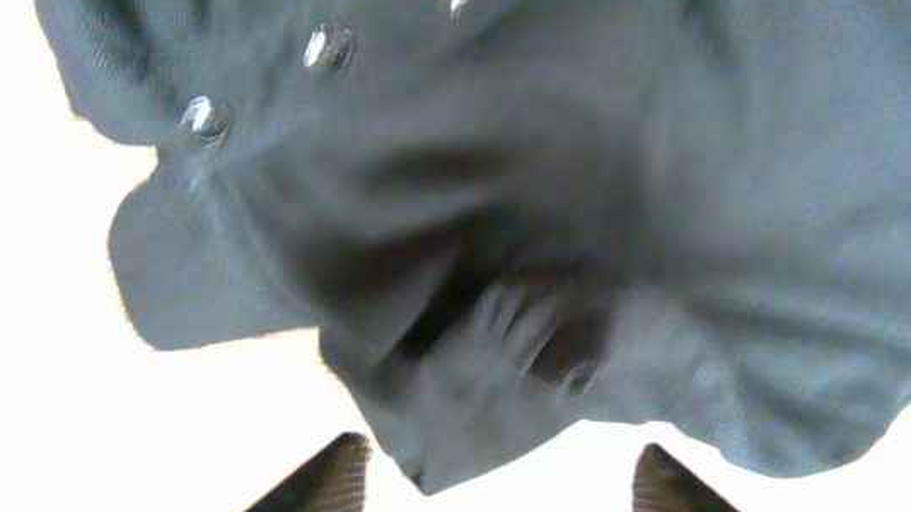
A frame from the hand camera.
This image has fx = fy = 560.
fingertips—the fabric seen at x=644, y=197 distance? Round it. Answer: Around 9 cm, I'd say.
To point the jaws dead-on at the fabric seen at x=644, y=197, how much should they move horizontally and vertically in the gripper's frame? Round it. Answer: You'd move 4 cm to the right and 2 cm up.
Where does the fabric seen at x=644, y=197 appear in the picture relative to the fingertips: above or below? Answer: The fabric seen at x=644, y=197 appears above the fingertips in the picture.
